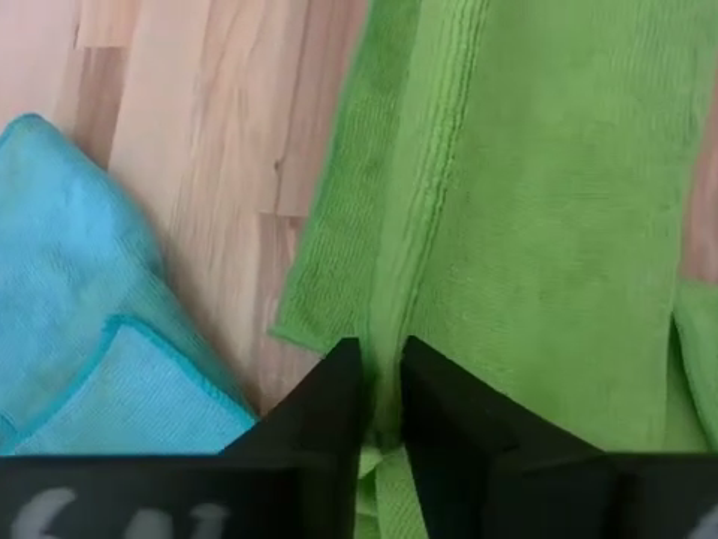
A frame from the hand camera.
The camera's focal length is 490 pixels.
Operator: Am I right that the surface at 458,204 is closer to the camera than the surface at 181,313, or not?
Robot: Yes.
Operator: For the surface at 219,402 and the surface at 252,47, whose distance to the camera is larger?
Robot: surface at 252,47
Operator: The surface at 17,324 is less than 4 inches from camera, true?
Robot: No.
